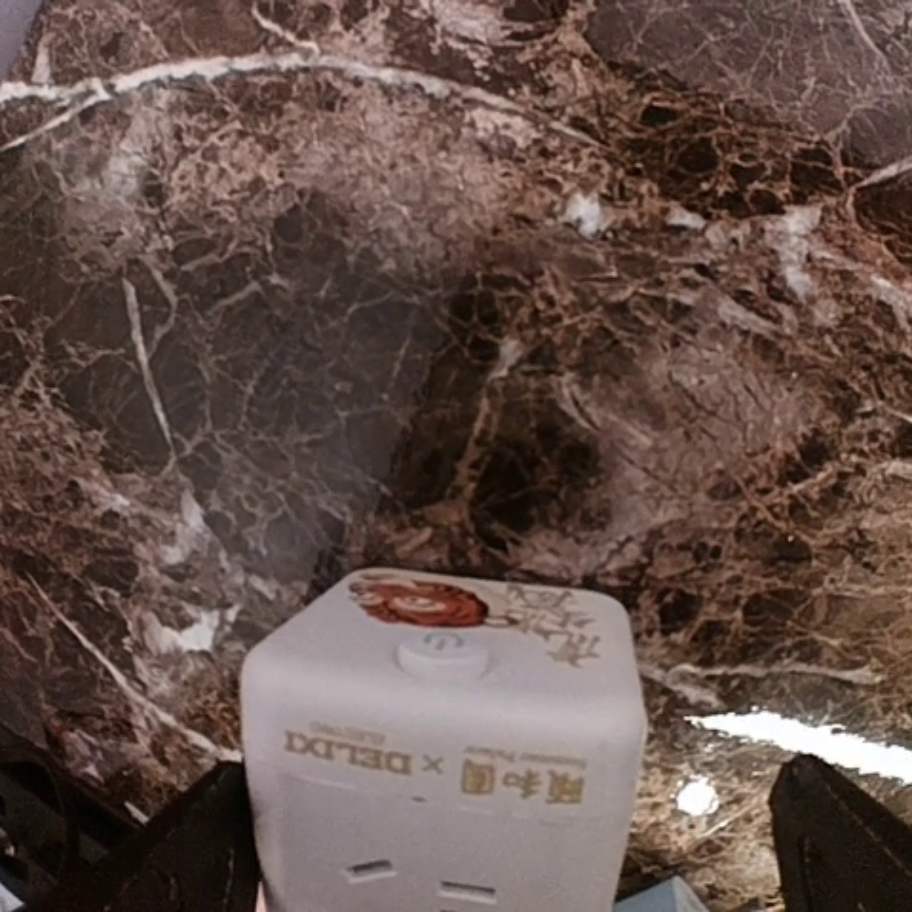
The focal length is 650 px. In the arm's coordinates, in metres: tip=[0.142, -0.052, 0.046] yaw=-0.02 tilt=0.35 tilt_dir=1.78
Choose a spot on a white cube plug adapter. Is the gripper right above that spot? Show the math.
White cube plug adapter: at (443, 726)
Spot straight below the gripper: (526, 804)
Gap right in the image ≈ -0.008 m
Gap up in the image ≈ 0.023 m
Image right, in the arm's axes = (cos(yaw), sin(yaw)) = (cos(-0.02), sin(-0.02)) = (1.000, -0.020)
Image up, in the arm's axes = (-sin(yaw), cos(yaw)) = (0.020, 1.000)
Move = gap right × image right + gap up × image up = -0.008 × (1.000, -0.020) + 0.023 × (0.020, 1.000) = (-0.008, 0.023) m
New position = tip + move = (0.142, -0.052) + (-0.008, 0.023) = (0.134, -0.029) m
Distance to move = √((-0.008)² + 0.023²) = 0.024 m
Lined up (within 0.02 m)? 0.024 ≥ 0.02, so no
